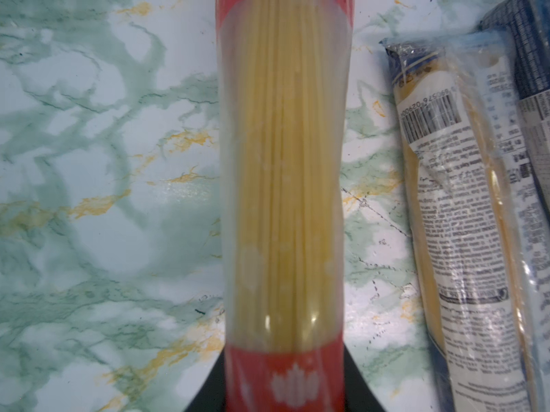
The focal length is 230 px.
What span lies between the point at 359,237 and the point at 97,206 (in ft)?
0.551

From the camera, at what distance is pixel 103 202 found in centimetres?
14.6

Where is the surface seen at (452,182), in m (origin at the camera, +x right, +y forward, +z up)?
(0.100, 0.126, 0.013)

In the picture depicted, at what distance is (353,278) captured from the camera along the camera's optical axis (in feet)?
0.518

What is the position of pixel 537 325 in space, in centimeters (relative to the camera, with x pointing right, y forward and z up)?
(15.2, 13.2, -6.5)

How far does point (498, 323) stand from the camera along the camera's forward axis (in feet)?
0.419

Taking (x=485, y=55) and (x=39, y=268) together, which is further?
(x=39, y=268)

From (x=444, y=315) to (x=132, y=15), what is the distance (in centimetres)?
26.1

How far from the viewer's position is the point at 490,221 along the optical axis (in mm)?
125

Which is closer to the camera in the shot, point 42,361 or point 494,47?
point 494,47

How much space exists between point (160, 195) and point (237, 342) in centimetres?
11.5

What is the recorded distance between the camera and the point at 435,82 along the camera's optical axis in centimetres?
12.6

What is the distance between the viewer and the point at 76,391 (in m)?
0.151

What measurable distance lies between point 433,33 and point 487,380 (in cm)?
21.0

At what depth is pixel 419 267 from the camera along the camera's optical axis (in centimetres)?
15.3

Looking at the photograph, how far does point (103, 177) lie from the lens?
0.478 feet
